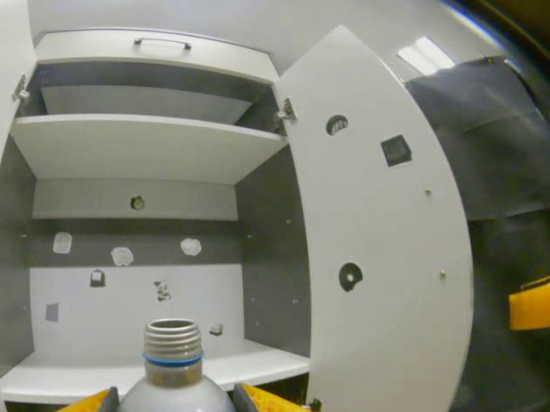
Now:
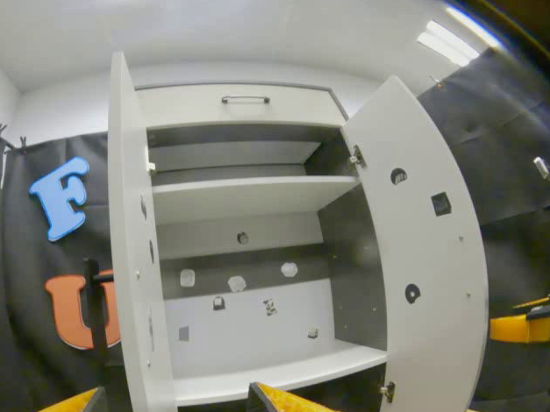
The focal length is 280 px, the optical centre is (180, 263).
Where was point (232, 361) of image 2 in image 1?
[109, 353]
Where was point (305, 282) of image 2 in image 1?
[210, 265]
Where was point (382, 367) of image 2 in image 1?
[304, 379]
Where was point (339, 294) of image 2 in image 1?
[251, 284]
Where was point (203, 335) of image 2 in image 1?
[75, 316]
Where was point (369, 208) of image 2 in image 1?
[296, 173]
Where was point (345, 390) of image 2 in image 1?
hidden
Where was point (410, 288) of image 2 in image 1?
[348, 270]
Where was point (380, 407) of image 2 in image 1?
out of view
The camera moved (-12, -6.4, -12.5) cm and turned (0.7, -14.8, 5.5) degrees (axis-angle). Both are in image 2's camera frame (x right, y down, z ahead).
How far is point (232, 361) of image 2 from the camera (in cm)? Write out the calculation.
Match in image 1: (109, 353)
Lens distortion: too large to triangulate
Estimated depth ≈ 69.5 cm
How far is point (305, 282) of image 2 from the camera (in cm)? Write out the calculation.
Match in image 1: (210, 265)
Lens distortion: too large to triangulate
Estimated depth ≈ 72.8 cm
